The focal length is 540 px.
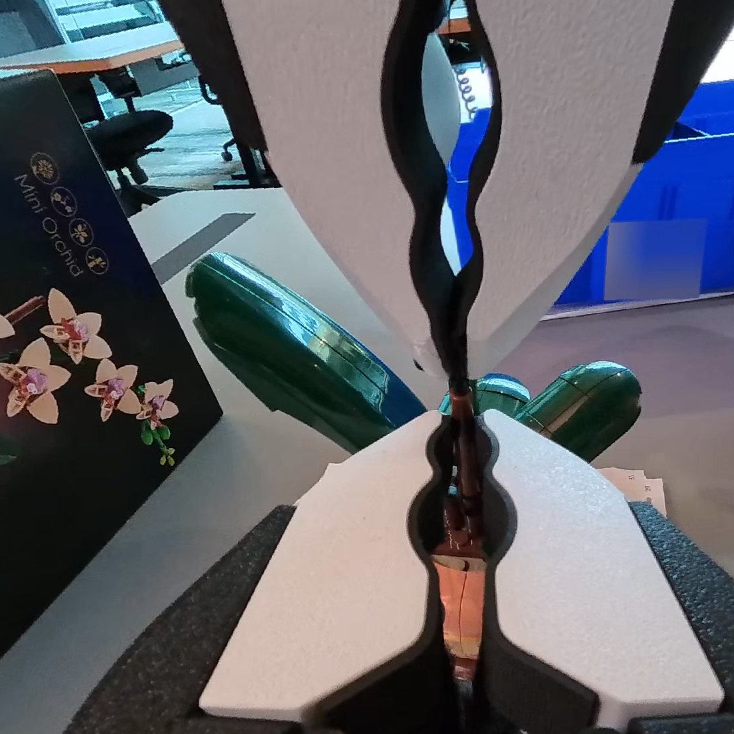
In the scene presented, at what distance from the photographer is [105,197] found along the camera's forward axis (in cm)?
30.1

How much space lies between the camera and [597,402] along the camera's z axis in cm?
14.6

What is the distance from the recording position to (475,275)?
0.325ft

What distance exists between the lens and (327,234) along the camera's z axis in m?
0.103

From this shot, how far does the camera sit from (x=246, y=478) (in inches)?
12.62

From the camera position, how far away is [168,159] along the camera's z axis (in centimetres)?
442.8

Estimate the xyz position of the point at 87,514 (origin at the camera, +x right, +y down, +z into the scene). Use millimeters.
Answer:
(-136, 78, 290)

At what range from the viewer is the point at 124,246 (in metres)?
0.310

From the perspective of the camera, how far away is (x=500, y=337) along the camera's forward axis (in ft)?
0.358

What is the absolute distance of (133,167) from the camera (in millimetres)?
2935

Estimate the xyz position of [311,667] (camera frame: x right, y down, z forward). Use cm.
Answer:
(-0.7, 3.9, 6.5)

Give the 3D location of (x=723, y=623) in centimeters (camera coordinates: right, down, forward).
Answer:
(4.8, 3.4, 6.0)

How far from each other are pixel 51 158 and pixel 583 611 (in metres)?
0.290
